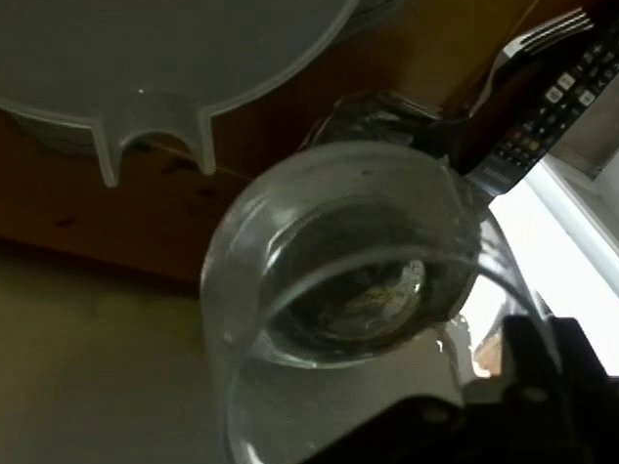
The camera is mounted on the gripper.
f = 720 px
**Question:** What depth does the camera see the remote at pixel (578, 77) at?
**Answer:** ~41.3 centimeters

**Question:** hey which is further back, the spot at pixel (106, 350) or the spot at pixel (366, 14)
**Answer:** the spot at pixel (106, 350)

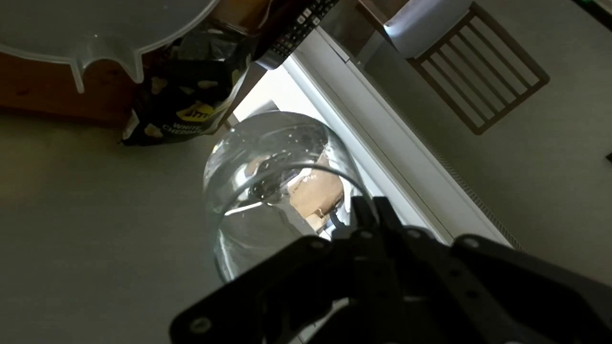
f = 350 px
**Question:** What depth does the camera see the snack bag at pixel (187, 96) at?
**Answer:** ~35.4 centimeters

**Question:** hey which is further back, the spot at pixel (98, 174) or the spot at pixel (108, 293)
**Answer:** the spot at pixel (98, 174)

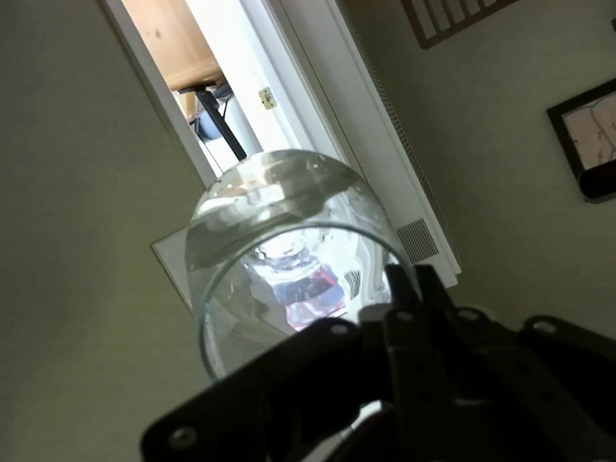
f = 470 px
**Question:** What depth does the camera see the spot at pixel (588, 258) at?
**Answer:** ~172.8 centimeters

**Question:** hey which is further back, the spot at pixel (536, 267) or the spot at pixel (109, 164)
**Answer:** the spot at pixel (536, 267)

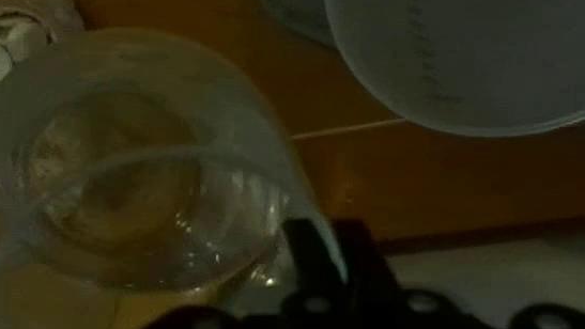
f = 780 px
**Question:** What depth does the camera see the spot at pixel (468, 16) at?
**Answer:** ~34.9 centimeters

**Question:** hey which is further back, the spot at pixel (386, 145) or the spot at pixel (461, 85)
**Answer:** the spot at pixel (386, 145)

